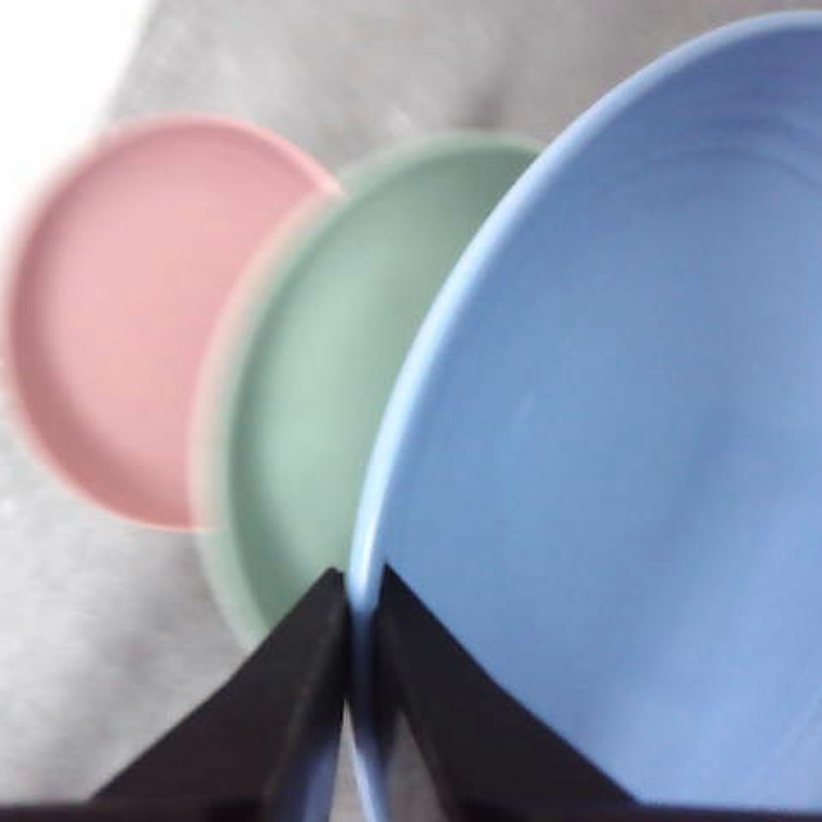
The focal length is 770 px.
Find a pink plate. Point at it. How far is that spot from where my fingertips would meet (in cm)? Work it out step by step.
Where the fingertips would meet: at (362, 594), depth ≈ 12.3 cm
Pink plate: at (134, 252), depth ≈ 36.6 cm
Forward = object depth - fingertip depth = 36.6 - 12.3 = 24.3 cm
Right of the fingertips ≈ -10.6 cm
Down from the fingertips ≈ -10.4 cm
Distance = sqrt(forward^2 + right^2 + down^2) = sqrt(24.3^2 + (-10.6)^2 + (-10.4)^2) = 28.5 cm
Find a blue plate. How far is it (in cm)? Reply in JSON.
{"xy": [629, 475], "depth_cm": 16.4}
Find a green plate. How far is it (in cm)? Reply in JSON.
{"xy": [317, 350], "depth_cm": 24.3}
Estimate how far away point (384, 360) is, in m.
0.257
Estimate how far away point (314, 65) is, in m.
0.577
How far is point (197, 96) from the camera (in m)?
0.681
